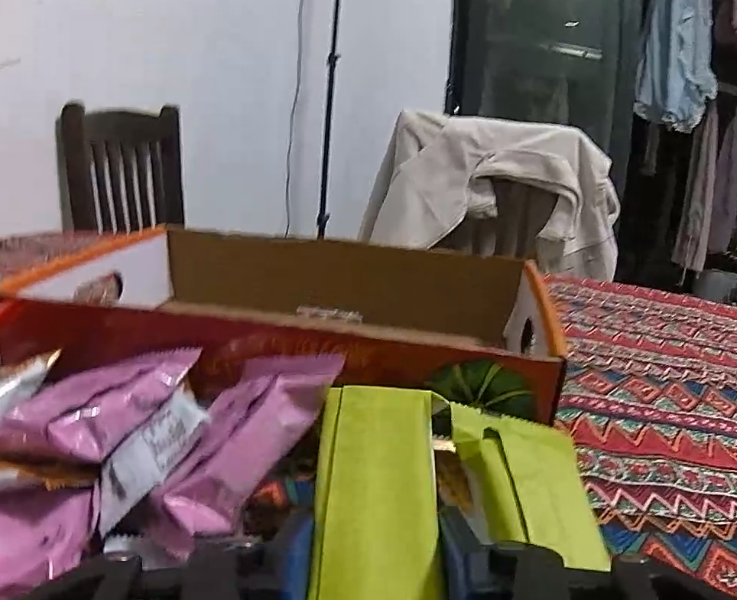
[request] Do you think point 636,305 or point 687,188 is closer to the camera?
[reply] Should be point 636,305.
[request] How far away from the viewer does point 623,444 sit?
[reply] It's 0.307 meters away.
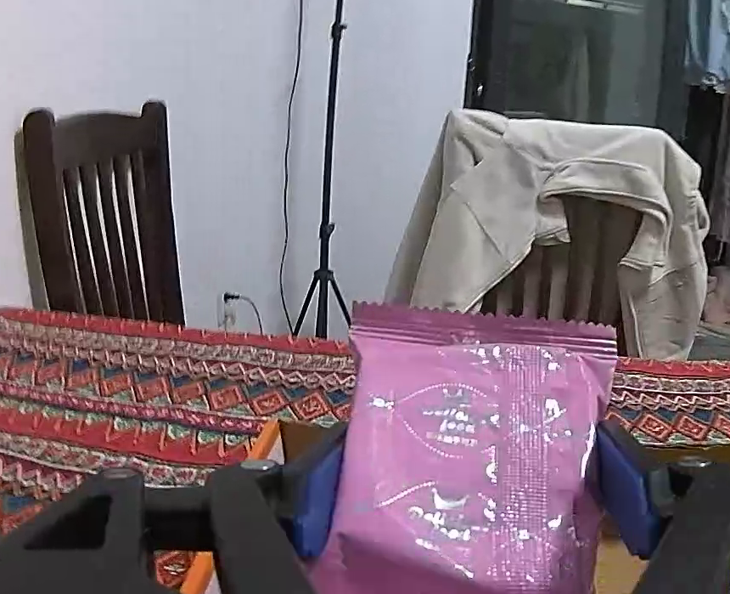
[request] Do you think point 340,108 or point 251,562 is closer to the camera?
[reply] Should be point 251,562.
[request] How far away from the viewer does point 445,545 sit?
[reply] It's 0.123 meters away.
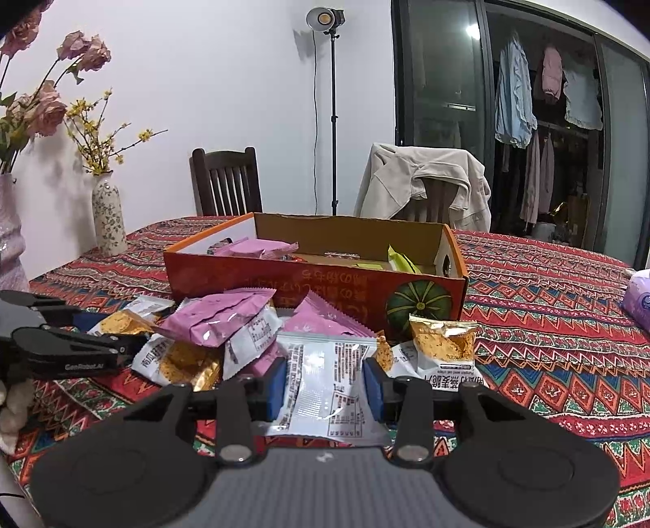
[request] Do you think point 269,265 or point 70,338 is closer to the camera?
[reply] Should be point 70,338.
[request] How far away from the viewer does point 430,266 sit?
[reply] It's 0.451 meters away.
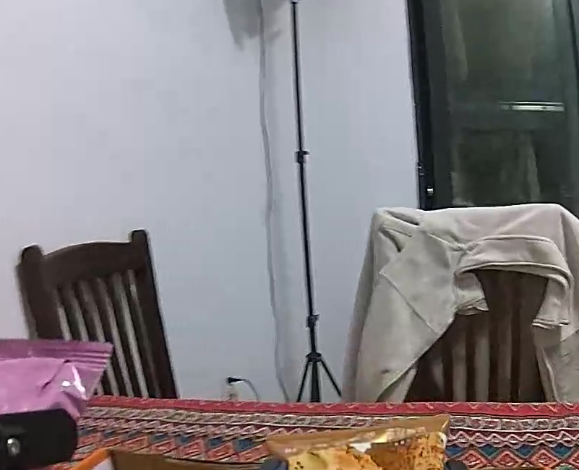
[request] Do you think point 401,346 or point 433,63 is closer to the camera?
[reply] Should be point 401,346.
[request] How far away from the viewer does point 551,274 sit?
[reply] It's 0.996 meters away.
